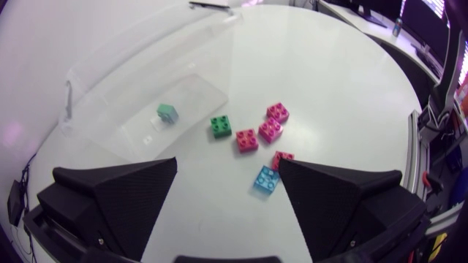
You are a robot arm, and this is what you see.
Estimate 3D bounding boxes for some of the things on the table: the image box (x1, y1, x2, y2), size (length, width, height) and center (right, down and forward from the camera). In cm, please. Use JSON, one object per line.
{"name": "red toy block", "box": [236, 129, 258, 153], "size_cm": [3.4, 3.1, 2.2], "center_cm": [2.1, 1.8, 27.7]}
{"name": "red toy block", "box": [258, 118, 283, 143], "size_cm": [3.4, 3.3, 2.3], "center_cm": [6.4, 0.1, 28.5]}
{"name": "red toy block", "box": [267, 103, 290, 123], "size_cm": [3.3, 3.2, 2.2], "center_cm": [8.2, -3.0, 30.2]}

